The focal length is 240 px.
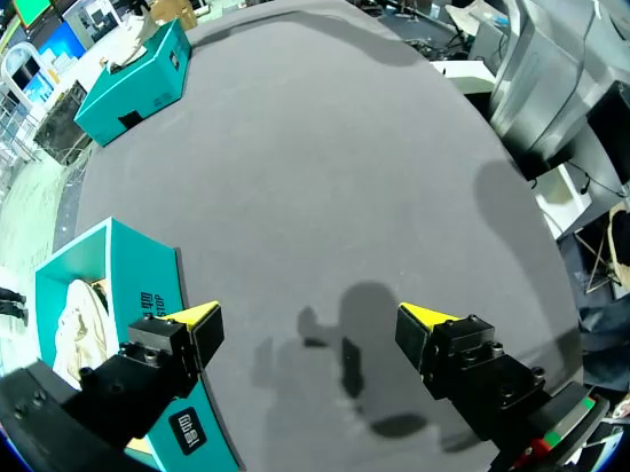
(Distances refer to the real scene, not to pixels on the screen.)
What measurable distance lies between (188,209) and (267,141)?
6.90 inches

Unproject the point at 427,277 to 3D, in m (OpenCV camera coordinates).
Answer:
(0.148, 0.057, 0.292)

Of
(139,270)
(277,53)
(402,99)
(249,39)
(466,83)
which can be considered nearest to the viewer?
(139,270)

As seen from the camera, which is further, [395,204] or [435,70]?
[435,70]

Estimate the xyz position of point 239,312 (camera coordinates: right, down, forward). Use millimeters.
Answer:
(-100, 103, 304)

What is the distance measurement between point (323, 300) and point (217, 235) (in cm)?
18.1

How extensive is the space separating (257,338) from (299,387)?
0.085m

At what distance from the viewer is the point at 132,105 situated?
406 mm

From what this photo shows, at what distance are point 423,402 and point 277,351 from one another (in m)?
0.207

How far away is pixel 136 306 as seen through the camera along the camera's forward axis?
0.700ft

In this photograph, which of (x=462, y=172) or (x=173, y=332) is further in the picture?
(x=462, y=172)

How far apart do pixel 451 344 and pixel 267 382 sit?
0.280m

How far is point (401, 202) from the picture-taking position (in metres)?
0.328

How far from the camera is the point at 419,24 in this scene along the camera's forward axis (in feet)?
5.320

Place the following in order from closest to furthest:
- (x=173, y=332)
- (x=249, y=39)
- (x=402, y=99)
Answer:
(x=173, y=332), (x=402, y=99), (x=249, y=39)

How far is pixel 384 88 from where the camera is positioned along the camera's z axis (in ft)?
1.321

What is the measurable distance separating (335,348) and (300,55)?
60.5cm

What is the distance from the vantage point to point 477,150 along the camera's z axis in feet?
1.119

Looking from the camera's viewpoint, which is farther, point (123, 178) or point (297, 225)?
point (123, 178)

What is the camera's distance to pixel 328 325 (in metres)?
0.288

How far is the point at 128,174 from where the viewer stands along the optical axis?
0.408 meters

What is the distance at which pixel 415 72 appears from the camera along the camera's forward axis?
0.415 meters

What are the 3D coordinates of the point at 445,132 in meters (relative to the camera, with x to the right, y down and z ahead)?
(0.232, -0.182, 0.358)
